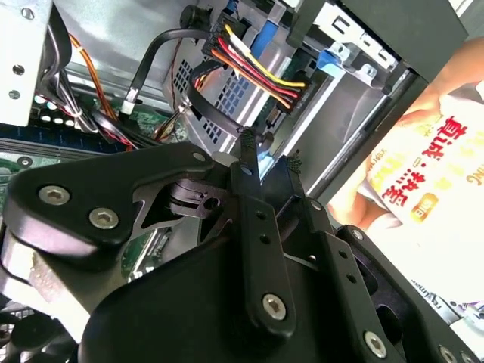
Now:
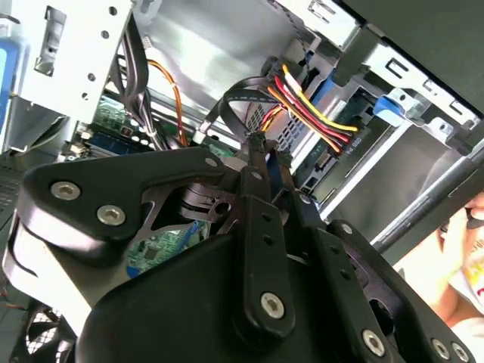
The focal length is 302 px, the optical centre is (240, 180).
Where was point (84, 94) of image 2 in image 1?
[12, 92]
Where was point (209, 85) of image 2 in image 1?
[120, 43]
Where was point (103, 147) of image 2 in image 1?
[11, 137]
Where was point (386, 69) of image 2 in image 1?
[332, 26]
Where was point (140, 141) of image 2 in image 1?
[52, 120]
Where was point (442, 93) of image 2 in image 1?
[374, 43]
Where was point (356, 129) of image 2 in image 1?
[304, 85]
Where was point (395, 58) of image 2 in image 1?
[340, 16]
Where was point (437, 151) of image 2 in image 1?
[359, 90]
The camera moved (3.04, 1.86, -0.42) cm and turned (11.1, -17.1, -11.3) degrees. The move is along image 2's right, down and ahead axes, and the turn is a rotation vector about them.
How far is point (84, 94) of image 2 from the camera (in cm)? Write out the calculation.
Same point in image 1: (12, 92)
Lens distortion: small
Without the rotation = (12, 92) rotated by (-11.1, 17.1, 11.3) degrees = (148, 134)
Disparity in x = 148 − 84 = 64 px
Pixels from centre = 148 − 240 = -92 px
Depth = (focal length × move right − pixels from centre × move ahead) / disparity = (302 × 3.04 − (-92) × (-0.42)) / 64 = (918.08 − 38.64) / 64 = 879.44 / 64 = 13.7 cm
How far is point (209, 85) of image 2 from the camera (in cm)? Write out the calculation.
Same point in image 1: (120, 43)
Lens distortion: small
Without the rotation = (120, 43) rotated by (-11.1, 17.1, 11.3) degrees = (240, 104)
Disparity in x = 240 − 209 = 31 px
Pixels from centre = 240 − 240 = 0 px
Depth = (focal length × move right − pixels from centre × move ahead) / disparity = (302 × 3.04 − 0 × (-0.42)) / 31 = (918.08 − 0) / 31 = 918.08 / 31 = 29.6 cm
